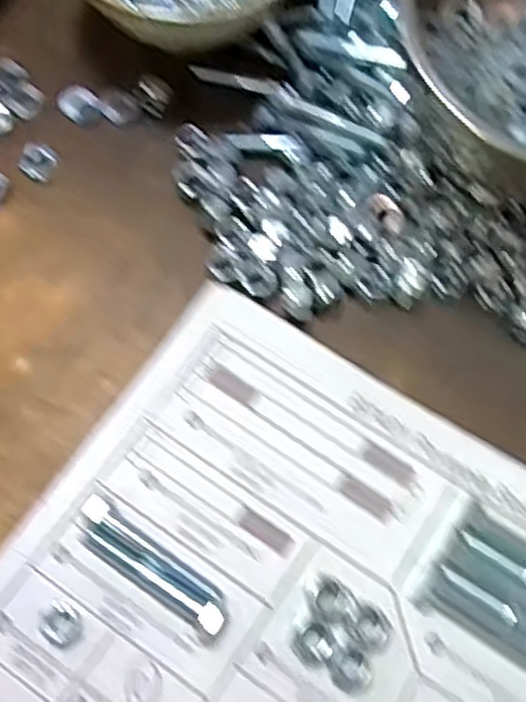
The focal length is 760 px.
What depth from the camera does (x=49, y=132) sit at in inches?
17.85

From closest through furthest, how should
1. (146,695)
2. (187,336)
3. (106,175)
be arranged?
(146,695)
(187,336)
(106,175)

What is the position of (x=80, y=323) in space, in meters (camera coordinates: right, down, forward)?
(-0.098, -0.014, 0.406)

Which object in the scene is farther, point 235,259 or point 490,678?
point 235,259

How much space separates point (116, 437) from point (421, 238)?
193 millimetres

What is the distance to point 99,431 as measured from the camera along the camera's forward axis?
1.206 ft

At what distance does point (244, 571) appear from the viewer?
0.34 meters

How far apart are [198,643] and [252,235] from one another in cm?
21.2

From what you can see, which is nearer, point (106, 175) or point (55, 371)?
point (55, 371)

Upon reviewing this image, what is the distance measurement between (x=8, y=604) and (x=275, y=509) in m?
0.13

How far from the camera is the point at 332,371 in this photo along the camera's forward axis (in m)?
0.39

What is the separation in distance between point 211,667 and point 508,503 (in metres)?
0.16

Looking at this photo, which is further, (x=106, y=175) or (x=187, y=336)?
(x=106, y=175)

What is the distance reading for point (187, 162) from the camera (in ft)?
1.44

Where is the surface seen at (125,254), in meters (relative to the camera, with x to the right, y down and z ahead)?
(-0.076, -0.053, 0.421)

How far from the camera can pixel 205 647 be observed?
327 millimetres

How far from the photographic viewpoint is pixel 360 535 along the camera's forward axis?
354 mm

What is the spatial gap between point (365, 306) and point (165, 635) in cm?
19.7

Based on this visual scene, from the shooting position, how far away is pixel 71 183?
44.1 centimetres

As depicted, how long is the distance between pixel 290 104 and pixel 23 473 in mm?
256

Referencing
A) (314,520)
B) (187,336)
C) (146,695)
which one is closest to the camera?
(146,695)

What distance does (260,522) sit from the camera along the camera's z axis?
35.5cm

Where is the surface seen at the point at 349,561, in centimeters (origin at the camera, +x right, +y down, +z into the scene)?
(4.0, 9.8, 34.9)
